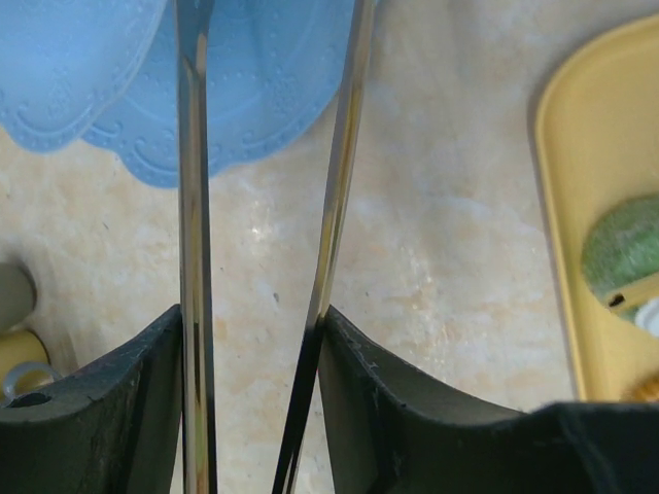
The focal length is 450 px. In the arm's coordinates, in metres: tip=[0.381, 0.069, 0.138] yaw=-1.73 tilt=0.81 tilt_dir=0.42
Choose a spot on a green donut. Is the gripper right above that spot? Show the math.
Green donut: pixel (648, 231)
Spot straight below the gripper: (363, 246)
Error right in the picture ≈ 0.118 m
Error up in the picture ≈ 0.025 m
Picture right, in the arm's axes = (cos(yaw), sin(yaw)) = (cos(-1.73), sin(-1.73)) = (-0.159, -0.987)
Picture up, in the arm's axes = (-sin(yaw), cos(yaw)) = (0.987, -0.159)
Move = error right × picture right + error up × picture up = 0.118 × (-0.159, -0.987) + 0.025 × (0.987, -0.159) = (0.006, -0.120) m
Goal = tip + move = (0.381, 0.069) + (0.006, -0.120) = (0.387, -0.051) m
Distance to move = √(0.006² + (-0.120)²) = 0.120 m
Lined up (within 0.02 m)? 0.120 ≥ 0.02, so no
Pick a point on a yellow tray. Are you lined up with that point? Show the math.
Yellow tray: pixel (615, 133)
Spot straight below the gripper: (363, 246)
Error right in the picture ≈ 0.107 m
Error up in the picture ≈ 0.062 m
Picture right, in the arm's axes = (cos(yaw), sin(yaw)) = (cos(-1.73), sin(-1.73)) = (-0.159, -0.987)
Picture up, in the arm's axes = (-sin(yaw), cos(yaw)) = (0.987, -0.159)
Move = error right × picture right + error up × picture up = 0.107 × (-0.159, -0.987) + 0.062 × (0.987, -0.159) = (0.044, -0.115) m
Goal = tip + move = (0.381, 0.069) + (0.044, -0.115) = (0.425, -0.046) m
Distance to move = √(0.044² + (-0.115)²) = 0.123 m
Lined up (within 0.02 m)? 0.123 ≥ 0.02, so no
